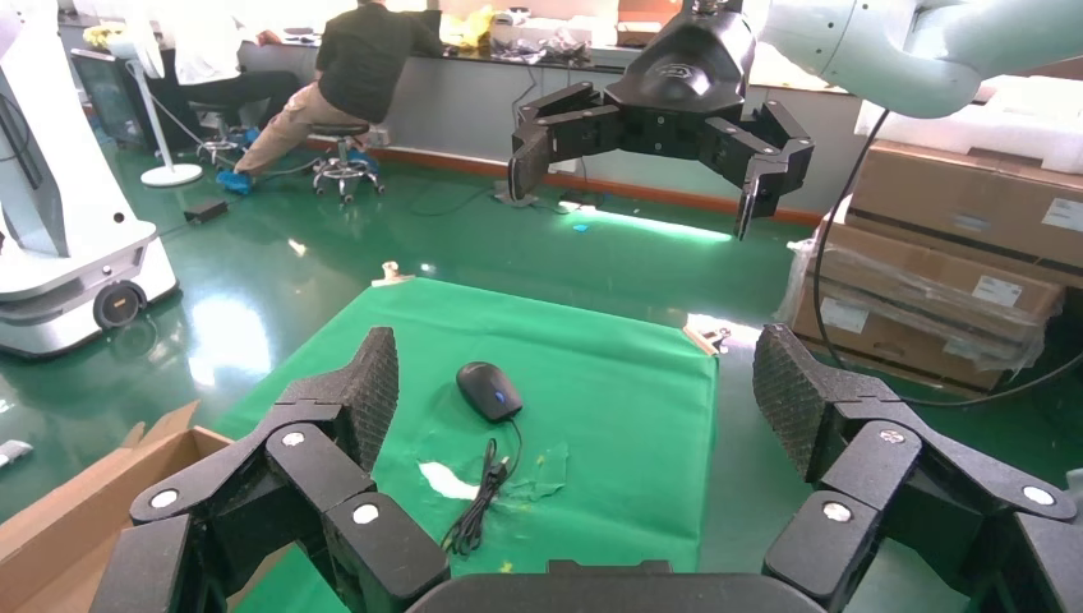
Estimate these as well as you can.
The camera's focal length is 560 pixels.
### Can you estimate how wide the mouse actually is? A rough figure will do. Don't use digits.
Two inches

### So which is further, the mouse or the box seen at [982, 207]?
The box

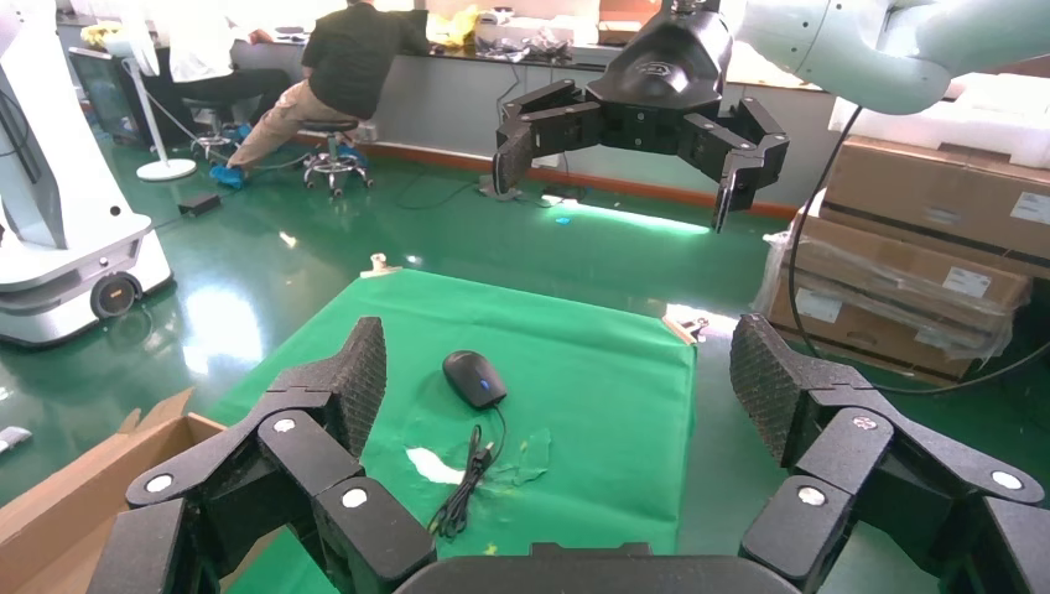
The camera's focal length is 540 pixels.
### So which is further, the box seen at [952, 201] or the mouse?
The box

